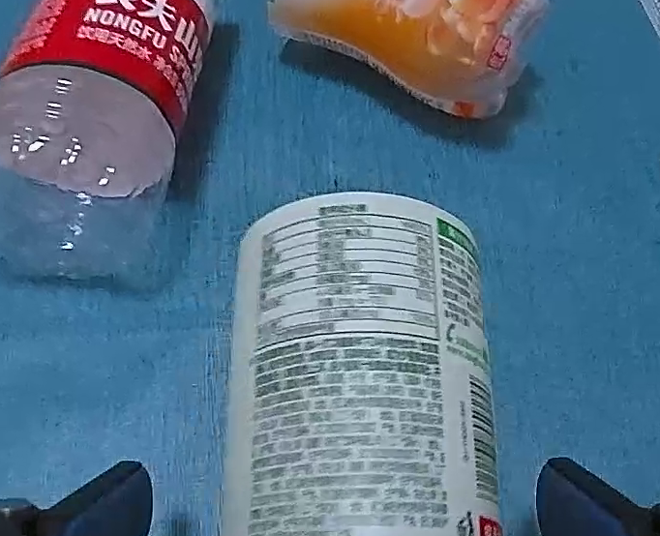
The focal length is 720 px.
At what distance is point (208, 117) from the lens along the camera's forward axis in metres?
0.249

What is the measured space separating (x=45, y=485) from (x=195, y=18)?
14.7 centimetres

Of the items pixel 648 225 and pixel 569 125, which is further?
pixel 569 125

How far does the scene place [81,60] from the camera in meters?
0.182

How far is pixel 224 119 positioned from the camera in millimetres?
249

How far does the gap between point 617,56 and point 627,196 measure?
0.254ft

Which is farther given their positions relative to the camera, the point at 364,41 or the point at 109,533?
the point at 364,41

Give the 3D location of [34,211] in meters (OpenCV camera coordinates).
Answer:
(-0.085, -0.017, 0.195)

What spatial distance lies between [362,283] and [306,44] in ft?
0.533

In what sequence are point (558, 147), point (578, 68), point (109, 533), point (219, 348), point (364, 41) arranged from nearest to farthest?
point (109, 533)
point (219, 348)
point (364, 41)
point (558, 147)
point (578, 68)

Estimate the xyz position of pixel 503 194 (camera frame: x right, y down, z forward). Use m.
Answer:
(0.059, -0.025, 0.241)

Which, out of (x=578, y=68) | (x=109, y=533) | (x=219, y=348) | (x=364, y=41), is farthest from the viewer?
(x=578, y=68)

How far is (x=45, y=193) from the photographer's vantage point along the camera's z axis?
190 millimetres

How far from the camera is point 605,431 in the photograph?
201 millimetres

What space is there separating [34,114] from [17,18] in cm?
12.2

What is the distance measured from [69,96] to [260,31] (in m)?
0.110

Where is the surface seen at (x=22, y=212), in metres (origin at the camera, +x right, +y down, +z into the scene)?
(-0.089, -0.017, 0.196)

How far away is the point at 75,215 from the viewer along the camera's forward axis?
197 mm

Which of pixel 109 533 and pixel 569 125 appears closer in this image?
pixel 109 533

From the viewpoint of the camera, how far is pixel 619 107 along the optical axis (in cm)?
26.8

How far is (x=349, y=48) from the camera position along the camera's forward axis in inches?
9.55

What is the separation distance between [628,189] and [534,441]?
0.346ft

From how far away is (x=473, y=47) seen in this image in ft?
0.707
